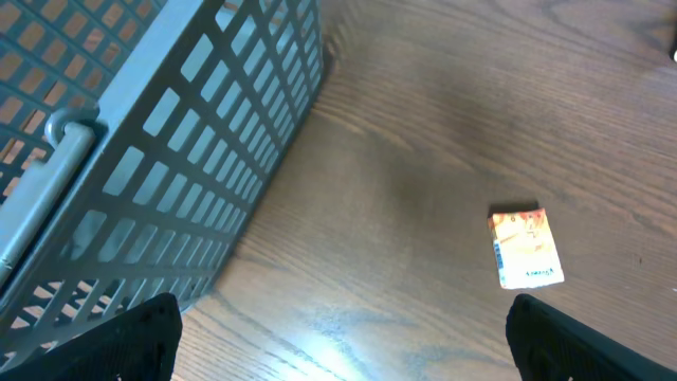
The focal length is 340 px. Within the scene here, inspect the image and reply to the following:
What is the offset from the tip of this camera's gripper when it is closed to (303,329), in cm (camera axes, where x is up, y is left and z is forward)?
(-11.5, 3.9, 27.2)

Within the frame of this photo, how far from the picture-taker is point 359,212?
394 millimetres

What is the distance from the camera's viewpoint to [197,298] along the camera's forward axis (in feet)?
1.123

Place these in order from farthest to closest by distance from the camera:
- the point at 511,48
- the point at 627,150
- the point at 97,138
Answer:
the point at 511,48 → the point at 627,150 → the point at 97,138

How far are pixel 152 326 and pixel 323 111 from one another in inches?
14.65

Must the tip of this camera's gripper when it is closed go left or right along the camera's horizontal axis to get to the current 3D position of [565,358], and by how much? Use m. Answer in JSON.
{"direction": "right", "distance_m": 0.048}

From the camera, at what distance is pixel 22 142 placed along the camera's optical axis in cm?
36.1

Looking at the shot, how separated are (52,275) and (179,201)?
0.270 feet

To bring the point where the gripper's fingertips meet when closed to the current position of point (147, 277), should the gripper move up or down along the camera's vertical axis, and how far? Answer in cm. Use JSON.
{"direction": "down", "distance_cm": 2.6}

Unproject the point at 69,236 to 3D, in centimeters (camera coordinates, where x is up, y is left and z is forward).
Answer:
(-2.1, 12.4, 15.5)

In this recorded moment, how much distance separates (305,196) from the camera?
40.6 centimetres

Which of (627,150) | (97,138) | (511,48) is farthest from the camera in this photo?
(511,48)

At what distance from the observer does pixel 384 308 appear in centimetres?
36.4

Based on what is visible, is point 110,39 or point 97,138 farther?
point 110,39

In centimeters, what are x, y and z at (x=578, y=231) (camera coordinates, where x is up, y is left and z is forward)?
(-4.3, -25.2, 36.2)

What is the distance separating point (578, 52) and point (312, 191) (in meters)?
0.368

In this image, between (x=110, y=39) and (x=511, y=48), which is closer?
(x=110, y=39)

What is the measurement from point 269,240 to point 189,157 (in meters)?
0.196

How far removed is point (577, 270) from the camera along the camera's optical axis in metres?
0.352

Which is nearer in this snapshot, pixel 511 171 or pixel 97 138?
pixel 97 138

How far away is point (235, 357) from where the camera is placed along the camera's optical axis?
0.367m

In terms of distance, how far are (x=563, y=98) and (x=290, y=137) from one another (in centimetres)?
32.5

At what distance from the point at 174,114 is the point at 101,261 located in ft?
0.290

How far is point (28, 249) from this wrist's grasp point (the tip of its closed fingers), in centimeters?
11.7

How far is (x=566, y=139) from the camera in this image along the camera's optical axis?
39.0cm

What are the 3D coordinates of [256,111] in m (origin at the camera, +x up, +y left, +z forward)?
(0.064, 0.068, 0.277)

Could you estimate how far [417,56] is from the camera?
441 mm
